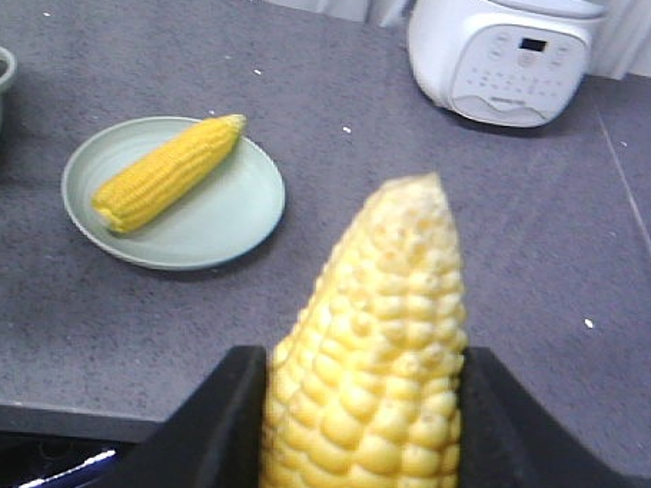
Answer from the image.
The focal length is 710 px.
**Question:** From the camera's point of view, is pixel x=563, y=304 more than 1.2 metres away?
**Answer:** No

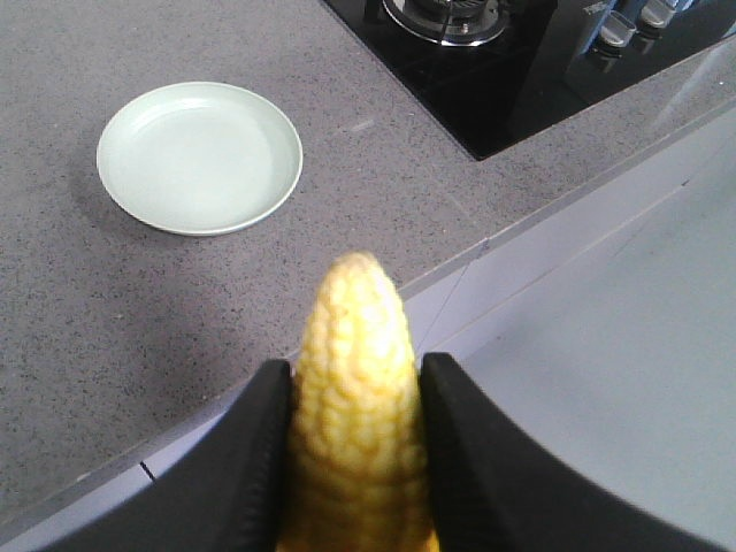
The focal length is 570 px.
**Question:** From the camera's point of view, is pixel x=353, y=515 more than 0.2 metres away?
**Answer:** No

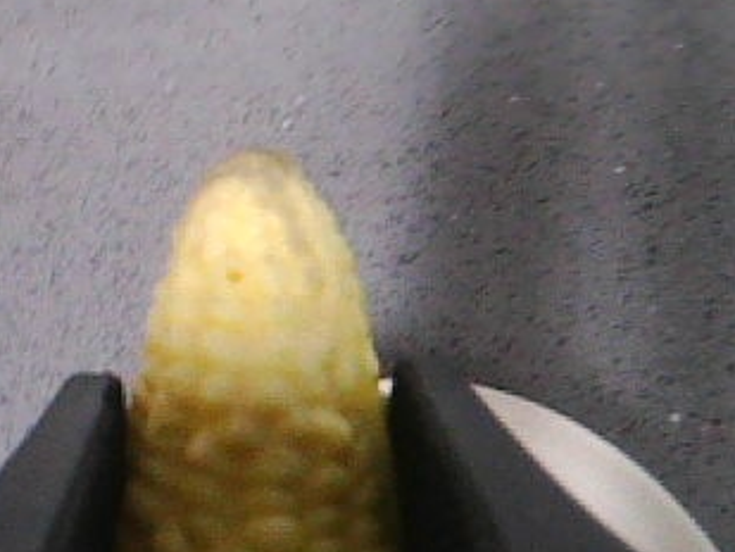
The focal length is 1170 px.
**Question:** From the camera's point of view, is pixel x=605, y=191 more than 0.28 metres away?
**Answer:** Yes

